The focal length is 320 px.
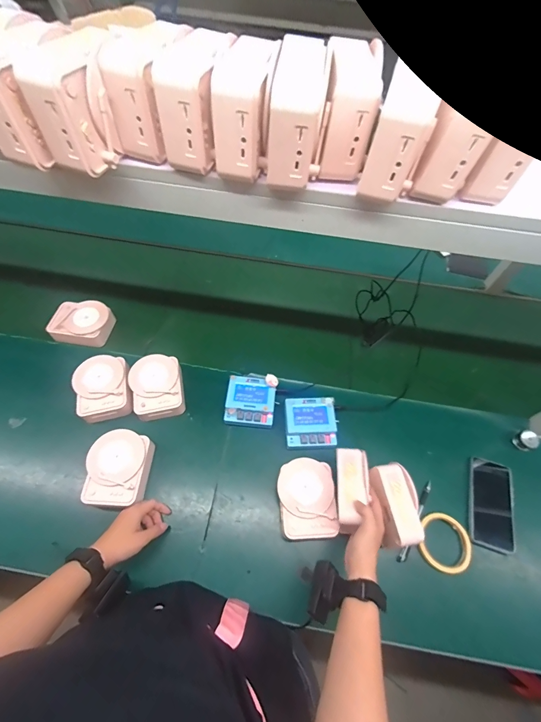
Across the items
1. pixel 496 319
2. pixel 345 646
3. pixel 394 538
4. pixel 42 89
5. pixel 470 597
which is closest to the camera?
pixel 42 89

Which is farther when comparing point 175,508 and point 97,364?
point 97,364

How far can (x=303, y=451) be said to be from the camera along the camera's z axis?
25.00 inches

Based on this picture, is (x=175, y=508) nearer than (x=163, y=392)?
Yes

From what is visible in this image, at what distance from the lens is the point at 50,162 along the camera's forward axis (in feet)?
1.18

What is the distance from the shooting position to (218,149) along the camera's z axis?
0.34 m

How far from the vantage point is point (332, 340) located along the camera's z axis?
2.731ft

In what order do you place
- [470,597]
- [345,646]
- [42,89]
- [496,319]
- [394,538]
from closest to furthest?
[42,89]
[345,646]
[394,538]
[470,597]
[496,319]

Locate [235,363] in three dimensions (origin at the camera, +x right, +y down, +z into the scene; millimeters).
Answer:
(-87, 7, 786)

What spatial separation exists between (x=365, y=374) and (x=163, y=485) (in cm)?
51.1

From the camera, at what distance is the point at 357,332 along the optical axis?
845 mm

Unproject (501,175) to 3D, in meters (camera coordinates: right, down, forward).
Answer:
(0.243, -0.195, 0.332)

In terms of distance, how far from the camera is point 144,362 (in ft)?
2.27

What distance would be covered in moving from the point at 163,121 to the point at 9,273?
950 millimetres

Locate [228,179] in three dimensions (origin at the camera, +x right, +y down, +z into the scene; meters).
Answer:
(-0.048, -0.209, 0.365)

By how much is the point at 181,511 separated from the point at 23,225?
3.503 ft

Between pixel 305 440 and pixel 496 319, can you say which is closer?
pixel 305 440

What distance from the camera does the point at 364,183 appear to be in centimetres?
33.8

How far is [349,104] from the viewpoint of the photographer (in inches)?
12.08

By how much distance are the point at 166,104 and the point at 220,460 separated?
0.56 metres

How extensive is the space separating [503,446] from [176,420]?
2.312 ft

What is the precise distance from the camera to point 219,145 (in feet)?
1.09

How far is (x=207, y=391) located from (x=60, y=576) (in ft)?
1.28
